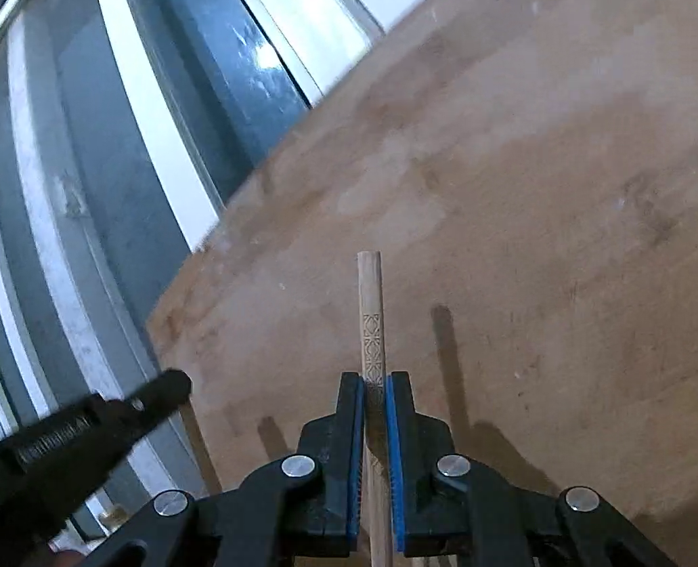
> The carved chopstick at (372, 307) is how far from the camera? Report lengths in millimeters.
124 millimeters
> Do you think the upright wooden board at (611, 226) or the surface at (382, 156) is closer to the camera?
The upright wooden board at (611, 226)
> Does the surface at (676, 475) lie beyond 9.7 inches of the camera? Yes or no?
No
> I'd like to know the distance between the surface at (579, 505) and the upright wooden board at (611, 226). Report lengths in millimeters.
88 millimeters
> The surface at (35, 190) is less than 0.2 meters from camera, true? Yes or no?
No
